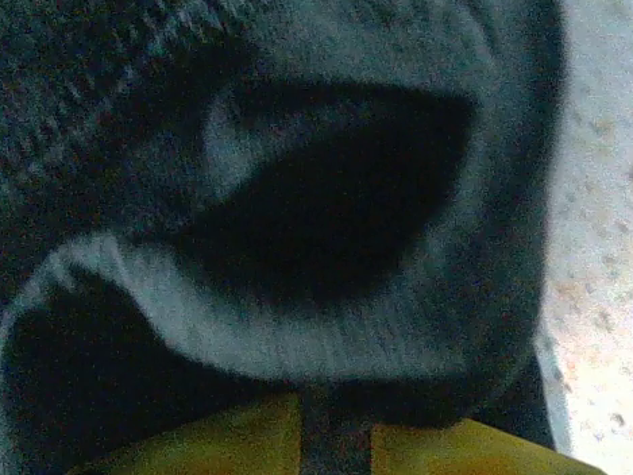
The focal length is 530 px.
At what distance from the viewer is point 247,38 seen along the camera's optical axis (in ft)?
0.22

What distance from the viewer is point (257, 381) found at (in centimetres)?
8.5

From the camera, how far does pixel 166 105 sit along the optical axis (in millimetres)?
70

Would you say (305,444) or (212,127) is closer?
(212,127)

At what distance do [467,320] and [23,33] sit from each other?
7.3cm

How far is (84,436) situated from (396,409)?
0.05 metres

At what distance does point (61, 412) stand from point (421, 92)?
0.07 metres

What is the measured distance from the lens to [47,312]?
2.99 inches

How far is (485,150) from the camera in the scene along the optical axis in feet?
0.25

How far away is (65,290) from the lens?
7.5 cm

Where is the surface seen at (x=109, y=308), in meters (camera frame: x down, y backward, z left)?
(0.010, -0.077, 0.030)

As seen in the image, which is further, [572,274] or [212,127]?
[572,274]

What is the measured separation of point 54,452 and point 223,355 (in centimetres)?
2.8

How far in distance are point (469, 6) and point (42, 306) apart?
0.237ft

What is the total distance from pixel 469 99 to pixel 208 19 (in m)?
0.04

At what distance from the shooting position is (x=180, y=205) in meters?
0.07

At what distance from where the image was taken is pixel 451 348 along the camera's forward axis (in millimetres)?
82

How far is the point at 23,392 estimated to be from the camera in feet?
0.25

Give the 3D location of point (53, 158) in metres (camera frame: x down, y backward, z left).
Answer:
(-0.011, -0.070, 0.035)

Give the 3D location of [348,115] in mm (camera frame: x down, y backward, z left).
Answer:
(-17, -73, -5)
